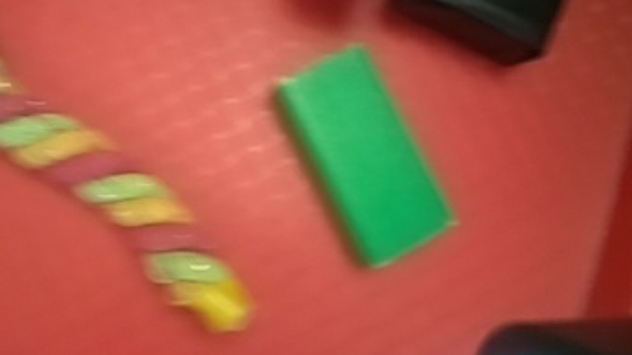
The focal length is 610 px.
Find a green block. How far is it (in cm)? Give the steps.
Location: (364, 155)
Edges: (312, 64), (414, 251)
Size in the image = sqrt((414 - 312)^2 + (251 - 64)^2) = 213 px
Physical size ≈ 6.0 cm
Distance = focal length * physical size / size in the image = 610 * 6.0 / 213 = 17.2 cm
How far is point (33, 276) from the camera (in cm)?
18.0
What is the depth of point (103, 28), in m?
0.188
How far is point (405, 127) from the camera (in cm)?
17.2
